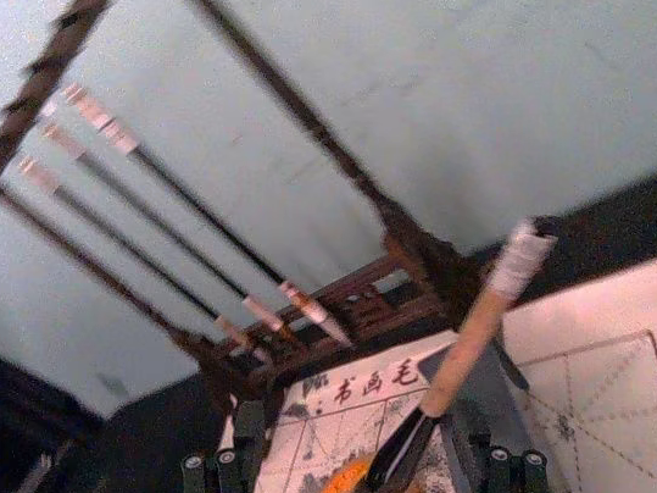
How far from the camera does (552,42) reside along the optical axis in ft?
1.064

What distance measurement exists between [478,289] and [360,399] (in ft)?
0.484

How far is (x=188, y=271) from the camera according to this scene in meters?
0.589

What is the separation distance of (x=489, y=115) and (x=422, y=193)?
0.091m

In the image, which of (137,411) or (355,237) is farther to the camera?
(137,411)

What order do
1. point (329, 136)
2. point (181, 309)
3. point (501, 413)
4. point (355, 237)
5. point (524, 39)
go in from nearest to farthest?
point (501, 413) → point (329, 136) → point (524, 39) → point (355, 237) → point (181, 309)

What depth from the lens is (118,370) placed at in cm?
82.3

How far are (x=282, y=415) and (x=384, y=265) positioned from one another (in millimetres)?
241

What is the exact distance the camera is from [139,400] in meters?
0.859

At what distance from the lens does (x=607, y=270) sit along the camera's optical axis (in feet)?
1.071

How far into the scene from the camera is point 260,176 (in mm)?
463

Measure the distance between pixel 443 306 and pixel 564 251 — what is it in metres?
0.127

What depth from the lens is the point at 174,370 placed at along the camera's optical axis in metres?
0.772

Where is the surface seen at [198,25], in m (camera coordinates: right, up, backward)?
(-0.101, 0.172, -0.378)

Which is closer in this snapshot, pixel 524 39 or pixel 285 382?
pixel 524 39

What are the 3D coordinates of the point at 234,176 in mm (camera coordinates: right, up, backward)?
(-91, 68, -470)

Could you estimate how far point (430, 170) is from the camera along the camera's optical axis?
0.412 meters

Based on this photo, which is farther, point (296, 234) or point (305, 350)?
point (296, 234)

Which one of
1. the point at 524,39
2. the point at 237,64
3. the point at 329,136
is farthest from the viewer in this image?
the point at 237,64

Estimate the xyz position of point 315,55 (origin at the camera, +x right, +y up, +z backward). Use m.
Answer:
(-0.010, 0.145, -0.371)

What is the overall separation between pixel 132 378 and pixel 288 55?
2.195 feet

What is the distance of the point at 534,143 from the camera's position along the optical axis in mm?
374

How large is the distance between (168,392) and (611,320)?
68.4cm
